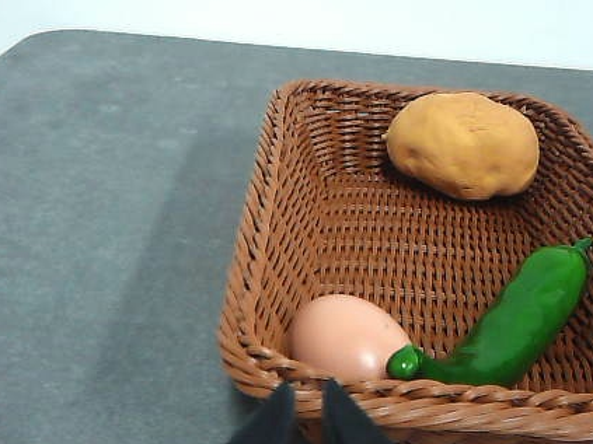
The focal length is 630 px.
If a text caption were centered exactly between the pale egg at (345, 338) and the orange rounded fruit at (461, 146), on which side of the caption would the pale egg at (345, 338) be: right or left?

left

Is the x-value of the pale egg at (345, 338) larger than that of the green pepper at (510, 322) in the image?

no

